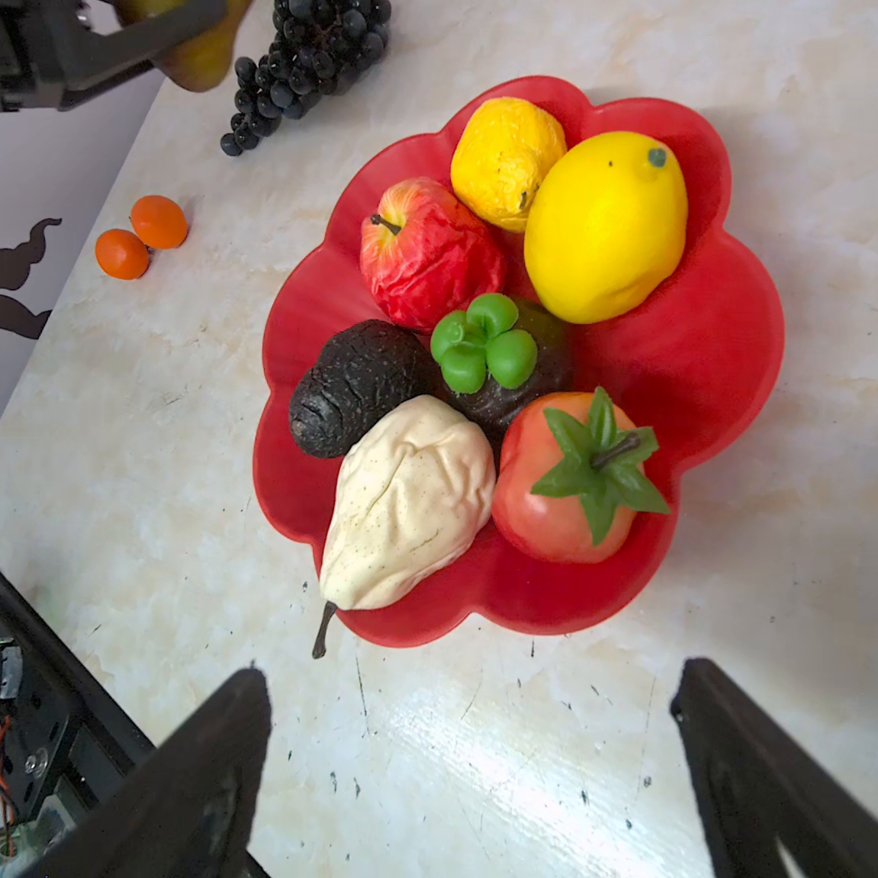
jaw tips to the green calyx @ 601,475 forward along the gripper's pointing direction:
8.2 centimetres
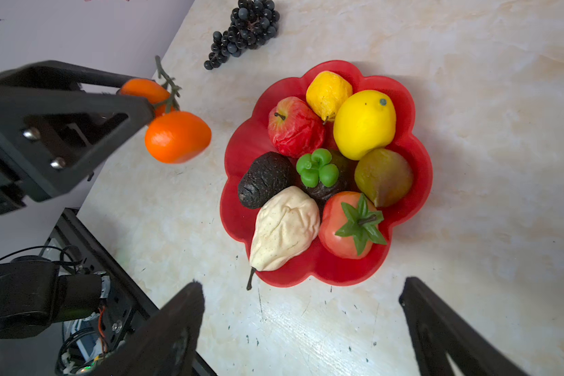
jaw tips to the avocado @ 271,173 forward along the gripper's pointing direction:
17.5 centimetres
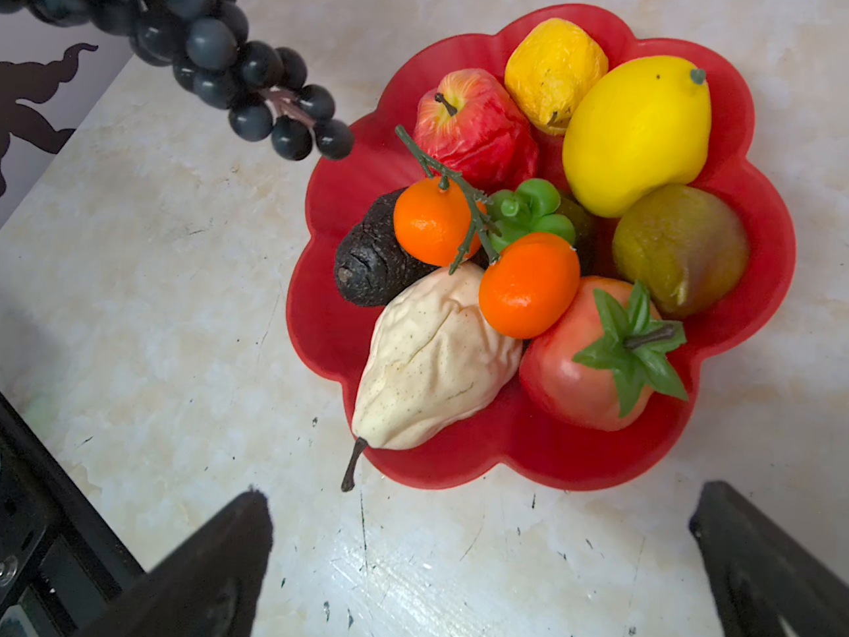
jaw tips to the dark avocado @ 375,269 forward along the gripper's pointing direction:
13.2 centimetres
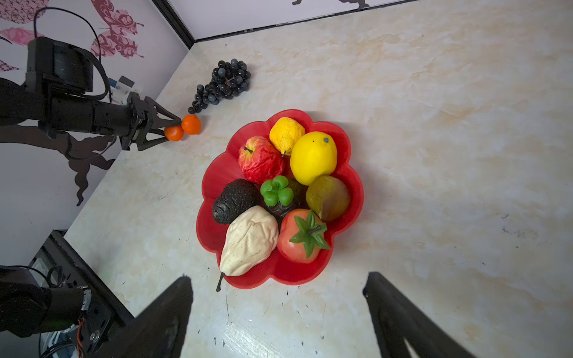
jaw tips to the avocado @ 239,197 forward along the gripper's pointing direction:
18.3 centimetres
